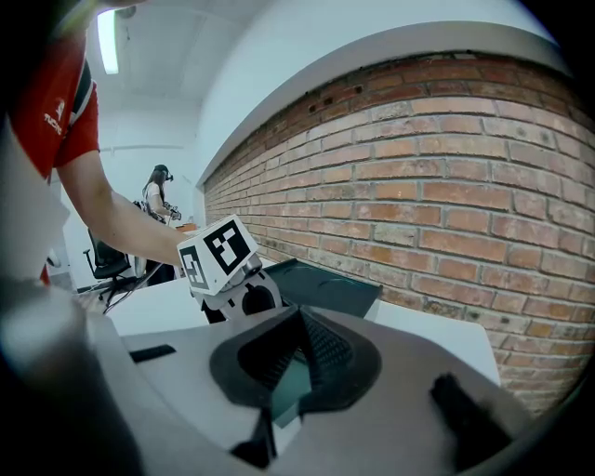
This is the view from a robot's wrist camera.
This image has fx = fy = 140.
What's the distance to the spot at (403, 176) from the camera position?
11.6 in
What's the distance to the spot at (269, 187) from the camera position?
28.2 in
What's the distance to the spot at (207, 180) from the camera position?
69.4 in
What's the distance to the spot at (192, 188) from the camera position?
79.7 in
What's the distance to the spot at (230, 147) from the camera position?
34.4 in
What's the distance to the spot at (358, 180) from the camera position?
15.2 in
